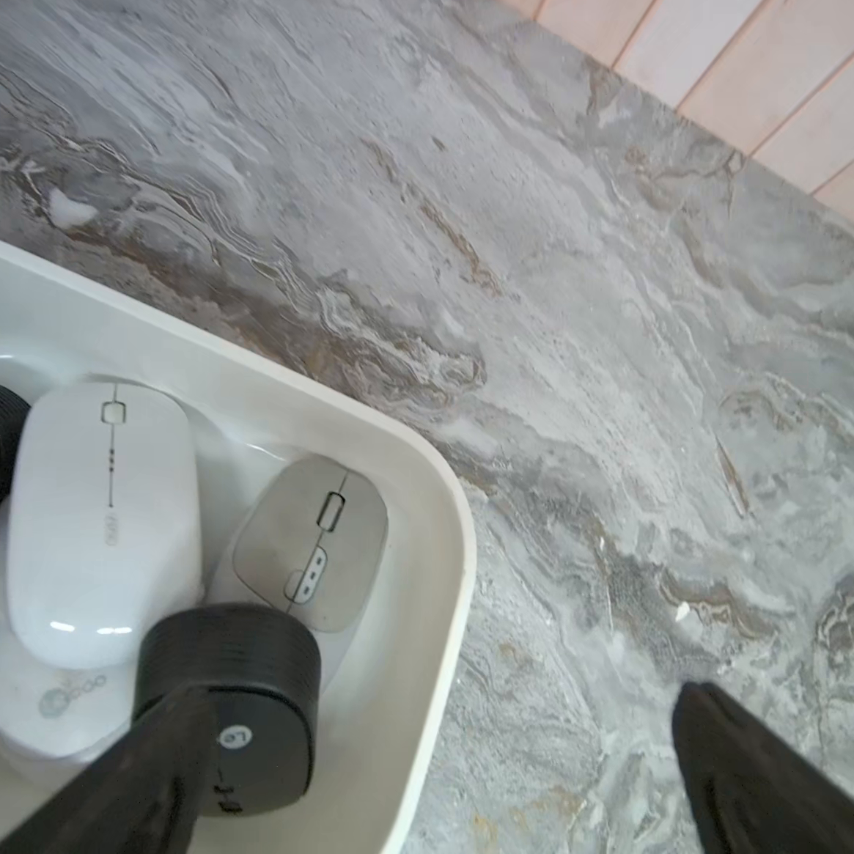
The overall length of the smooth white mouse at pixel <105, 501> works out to 10.9 centimeters.
